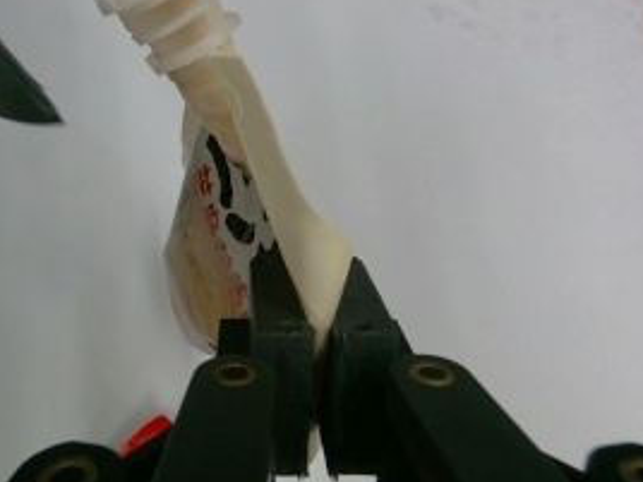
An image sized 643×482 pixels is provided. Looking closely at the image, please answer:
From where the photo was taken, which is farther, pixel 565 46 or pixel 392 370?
pixel 565 46

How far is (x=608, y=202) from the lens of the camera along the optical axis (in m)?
0.363

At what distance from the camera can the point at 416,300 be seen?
0.305 metres

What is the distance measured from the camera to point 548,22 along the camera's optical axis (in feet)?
1.251

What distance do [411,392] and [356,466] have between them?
0.020 metres

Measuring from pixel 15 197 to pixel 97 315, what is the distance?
7.3 centimetres

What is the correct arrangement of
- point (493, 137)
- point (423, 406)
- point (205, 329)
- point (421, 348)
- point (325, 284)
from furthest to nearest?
point (493, 137)
point (421, 348)
point (205, 329)
point (325, 284)
point (423, 406)

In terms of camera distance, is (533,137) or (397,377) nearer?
(397,377)

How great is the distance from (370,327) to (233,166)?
0.044 meters

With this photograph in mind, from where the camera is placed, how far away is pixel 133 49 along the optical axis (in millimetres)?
284

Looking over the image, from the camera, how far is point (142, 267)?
0.852 ft

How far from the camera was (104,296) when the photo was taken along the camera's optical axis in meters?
0.251

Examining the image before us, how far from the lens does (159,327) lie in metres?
0.256

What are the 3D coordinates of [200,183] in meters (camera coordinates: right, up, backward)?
(-0.030, 0.014, -0.128)

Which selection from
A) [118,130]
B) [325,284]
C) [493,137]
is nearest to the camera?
[325,284]

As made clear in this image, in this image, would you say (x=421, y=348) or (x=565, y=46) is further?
(x=565, y=46)

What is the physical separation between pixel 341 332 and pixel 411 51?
0.299 m

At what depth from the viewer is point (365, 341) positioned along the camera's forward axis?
7.9 cm

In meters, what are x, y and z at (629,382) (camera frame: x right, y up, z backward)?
(0.185, -0.086, -0.337)

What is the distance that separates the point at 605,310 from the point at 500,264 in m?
0.076

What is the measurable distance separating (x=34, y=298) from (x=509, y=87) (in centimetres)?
31.5

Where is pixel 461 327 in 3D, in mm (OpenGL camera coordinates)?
(79, -50, -310)

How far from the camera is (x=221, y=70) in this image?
0.261 ft
